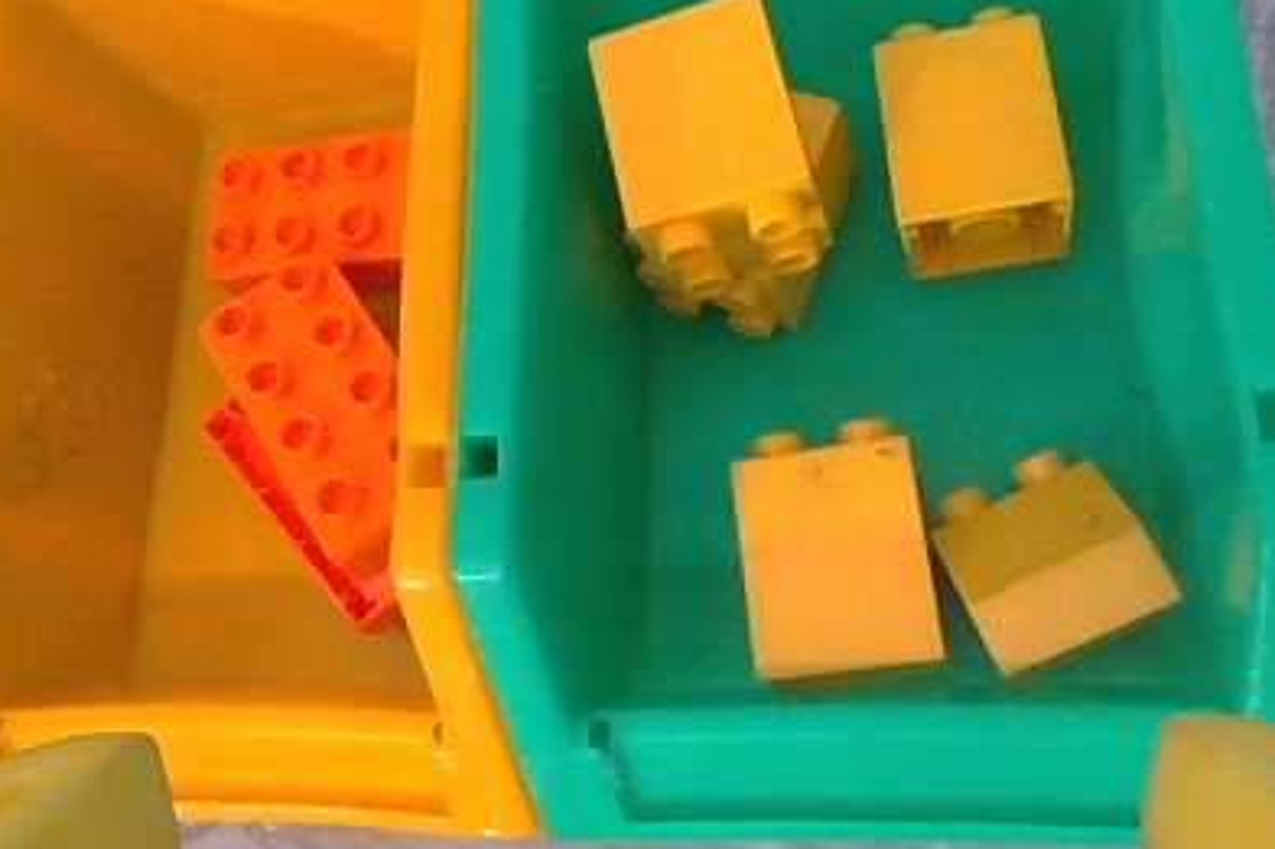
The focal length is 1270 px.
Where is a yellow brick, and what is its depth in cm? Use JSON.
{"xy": [977, 151], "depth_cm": 23.4}
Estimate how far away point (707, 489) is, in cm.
25.9
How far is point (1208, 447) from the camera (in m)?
0.18
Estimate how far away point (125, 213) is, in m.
0.29
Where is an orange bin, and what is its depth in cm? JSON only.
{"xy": [43, 557], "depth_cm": 26.1}
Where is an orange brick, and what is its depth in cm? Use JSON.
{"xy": [297, 346], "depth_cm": 26.1}
